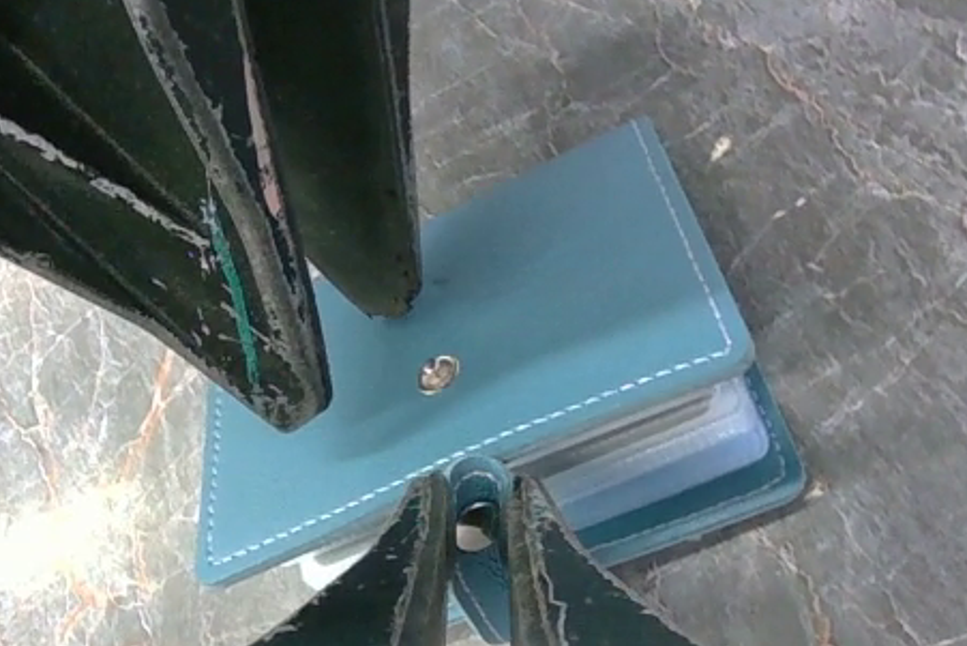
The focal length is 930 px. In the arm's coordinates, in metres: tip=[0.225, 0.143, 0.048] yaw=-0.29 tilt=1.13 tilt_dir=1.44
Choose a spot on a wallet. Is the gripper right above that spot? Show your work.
Wallet: at (558, 372)
Going straight down, the gripper lands at: (479, 495)
Offset right in the picture ≈ 0.013 m
Offset up in the picture ≈ 0.020 m
Picture right, in the arm's axes = (cos(yaw), sin(yaw)) = (cos(-0.29), sin(-0.29)) = (0.958, -0.286)
Picture up, in the arm's axes = (-sin(yaw), cos(yaw)) = (0.286, 0.958)
Move = offset right × picture right + offset up × picture up = 0.013 × (0.958, -0.286) + 0.020 × (0.286, 0.958) = (0.018, 0.015) m
Target = tip + move = (0.225, 0.143) + (0.018, 0.015) = (0.243, 0.158) m
Distance to move = √(0.018² + 0.015²) = 0.023 m
Lined up (within 0.02 m)? 0.023 ≥ 0.02, so no
